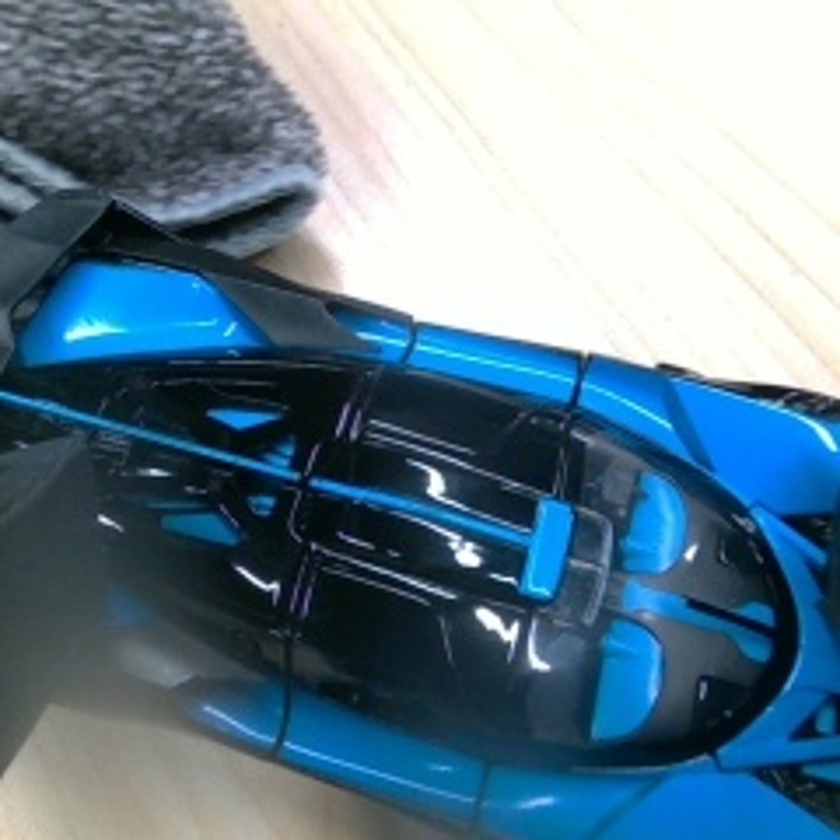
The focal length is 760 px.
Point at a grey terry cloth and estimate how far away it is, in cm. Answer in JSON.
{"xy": [1, 99], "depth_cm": 11.5}
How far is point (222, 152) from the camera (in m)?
0.12
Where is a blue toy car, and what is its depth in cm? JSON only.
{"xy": [463, 537], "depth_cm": 7.9}
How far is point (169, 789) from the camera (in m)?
0.11
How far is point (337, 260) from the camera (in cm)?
14.6
